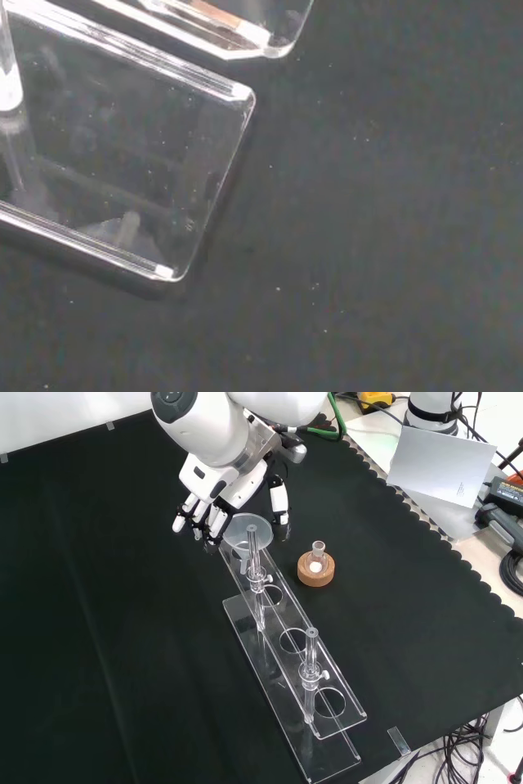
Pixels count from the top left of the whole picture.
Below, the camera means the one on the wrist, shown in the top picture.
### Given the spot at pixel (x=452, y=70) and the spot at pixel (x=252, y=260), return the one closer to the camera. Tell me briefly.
The spot at pixel (x=252, y=260), it seems.

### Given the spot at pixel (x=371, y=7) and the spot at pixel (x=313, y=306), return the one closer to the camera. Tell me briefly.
The spot at pixel (x=313, y=306), it seems.

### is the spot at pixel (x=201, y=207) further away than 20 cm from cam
yes

